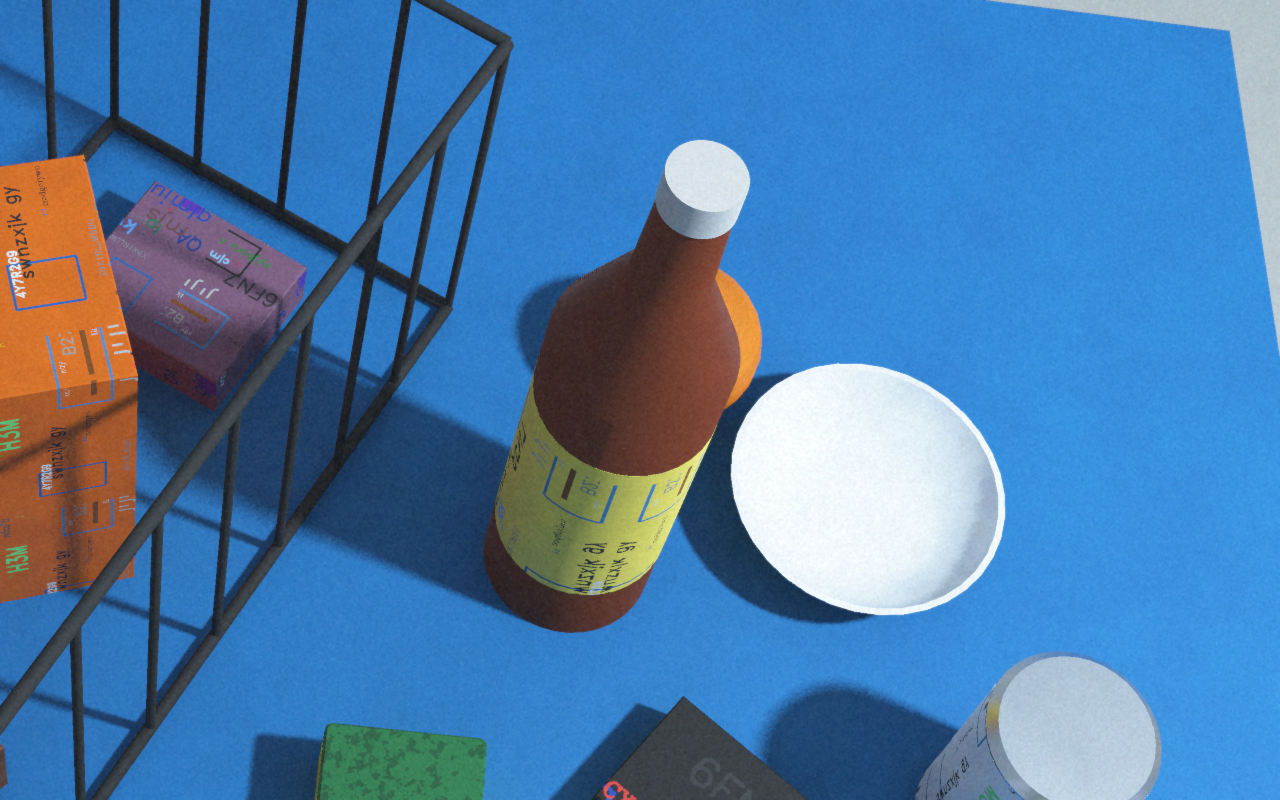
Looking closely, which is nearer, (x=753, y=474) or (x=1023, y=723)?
(x=1023, y=723)

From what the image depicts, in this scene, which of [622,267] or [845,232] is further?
[845,232]

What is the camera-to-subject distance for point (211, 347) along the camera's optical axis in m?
1.073

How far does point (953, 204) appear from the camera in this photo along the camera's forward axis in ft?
4.024

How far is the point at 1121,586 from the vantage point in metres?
1.134

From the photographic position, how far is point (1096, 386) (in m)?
1.188

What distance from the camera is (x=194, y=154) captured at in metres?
1.136

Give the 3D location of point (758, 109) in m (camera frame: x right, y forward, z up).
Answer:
(0.061, 1.233, 0.149)

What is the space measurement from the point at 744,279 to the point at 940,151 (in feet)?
0.458

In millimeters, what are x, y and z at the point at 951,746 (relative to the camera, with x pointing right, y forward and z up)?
(131, 1015, -146)

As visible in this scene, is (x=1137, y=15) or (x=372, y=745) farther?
(x=1137, y=15)

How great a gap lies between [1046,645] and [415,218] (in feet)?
1.183

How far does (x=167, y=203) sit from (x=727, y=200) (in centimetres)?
37.3

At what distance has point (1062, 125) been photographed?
1.266m

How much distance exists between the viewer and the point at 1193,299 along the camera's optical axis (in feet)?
4.021

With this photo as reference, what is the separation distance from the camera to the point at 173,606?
40.90 inches

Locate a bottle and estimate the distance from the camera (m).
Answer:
(621, 408), 0.904 m

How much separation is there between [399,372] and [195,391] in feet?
0.301
